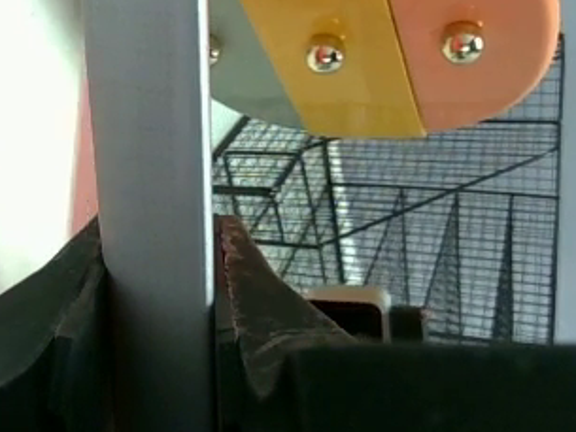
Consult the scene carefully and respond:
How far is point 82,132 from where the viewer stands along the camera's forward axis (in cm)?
43.1

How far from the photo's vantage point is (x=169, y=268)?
104 millimetres

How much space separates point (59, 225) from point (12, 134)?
2.65 inches

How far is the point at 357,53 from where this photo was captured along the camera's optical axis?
42.7 cm

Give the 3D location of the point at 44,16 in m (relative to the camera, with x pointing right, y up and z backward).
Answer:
(-0.134, 0.110, -0.390)

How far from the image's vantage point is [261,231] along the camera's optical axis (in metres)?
0.701

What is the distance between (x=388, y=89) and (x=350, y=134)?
6.6 centimetres

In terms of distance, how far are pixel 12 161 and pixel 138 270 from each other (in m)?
0.300

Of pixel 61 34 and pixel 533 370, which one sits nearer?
pixel 533 370

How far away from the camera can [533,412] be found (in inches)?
1.37

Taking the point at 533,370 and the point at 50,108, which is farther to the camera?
the point at 50,108

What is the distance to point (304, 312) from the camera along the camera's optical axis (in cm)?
9.5

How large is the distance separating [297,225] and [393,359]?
75.9 centimetres

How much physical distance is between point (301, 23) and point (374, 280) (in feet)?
2.242

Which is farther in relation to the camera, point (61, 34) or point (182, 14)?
point (61, 34)

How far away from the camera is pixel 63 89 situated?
1.347 feet

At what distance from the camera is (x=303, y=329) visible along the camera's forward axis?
0.090 metres

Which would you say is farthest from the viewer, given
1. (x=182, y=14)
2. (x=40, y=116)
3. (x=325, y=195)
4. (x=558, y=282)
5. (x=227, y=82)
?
(x=558, y=282)

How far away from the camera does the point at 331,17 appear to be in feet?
1.317

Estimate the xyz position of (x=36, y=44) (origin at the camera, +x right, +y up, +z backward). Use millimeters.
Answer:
(-137, 93, -385)

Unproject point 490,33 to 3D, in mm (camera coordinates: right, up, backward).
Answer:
(105, 97, -398)

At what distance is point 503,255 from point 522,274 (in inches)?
1.48

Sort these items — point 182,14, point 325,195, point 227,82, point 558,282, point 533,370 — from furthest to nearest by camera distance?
point 558,282, point 325,195, point 227,82, point 182,14, point 533,370
